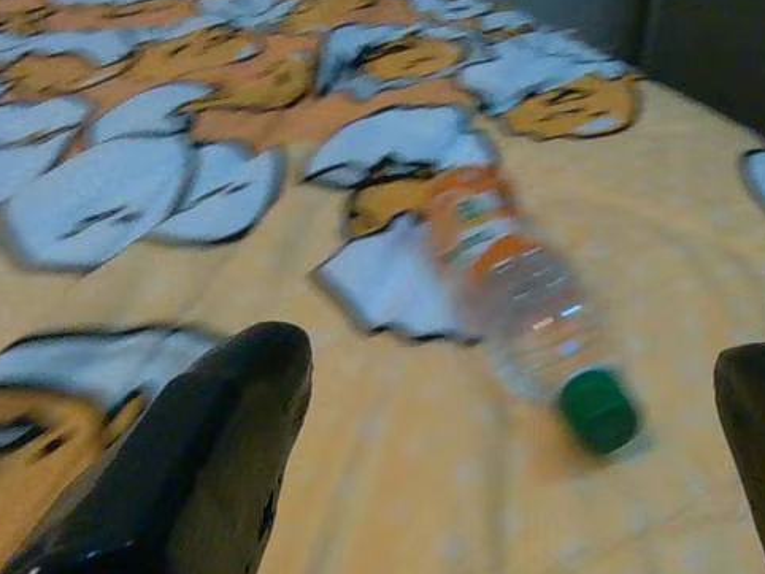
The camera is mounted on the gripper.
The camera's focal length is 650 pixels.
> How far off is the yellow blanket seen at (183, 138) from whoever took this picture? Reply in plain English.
Approximately 45.4 cm.
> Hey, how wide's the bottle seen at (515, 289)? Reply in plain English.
Roughly 4.9 cm.
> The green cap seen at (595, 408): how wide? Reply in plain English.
About 2.3 cm.
